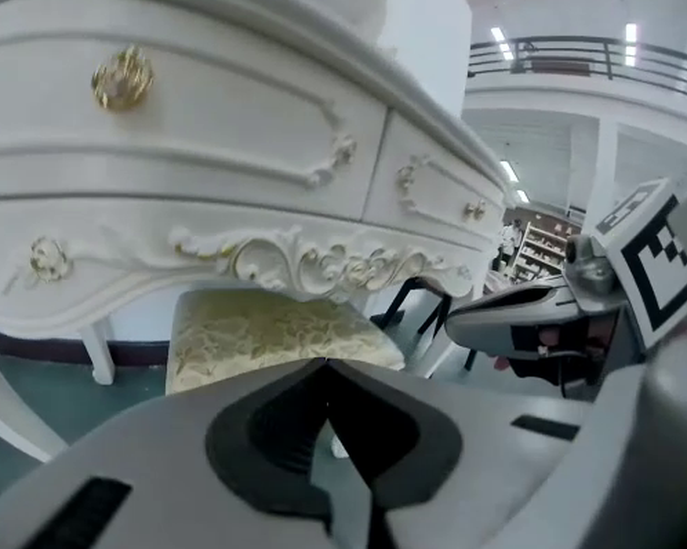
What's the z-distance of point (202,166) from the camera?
10.7 centimeters

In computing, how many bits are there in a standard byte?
Eight bits

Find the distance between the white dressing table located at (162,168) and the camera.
9.3 centimeters

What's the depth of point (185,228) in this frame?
11.7 centimeters

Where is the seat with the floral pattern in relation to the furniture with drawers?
Under it

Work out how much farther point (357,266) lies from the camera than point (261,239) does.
7.0 centimeters

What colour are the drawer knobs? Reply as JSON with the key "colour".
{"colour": "gold"}

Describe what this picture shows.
A gripper's dark jaws are in front of an ornate white table with drawers and a floral-patterned seat, with a second gripper on the right and shelves in the background of a large room.

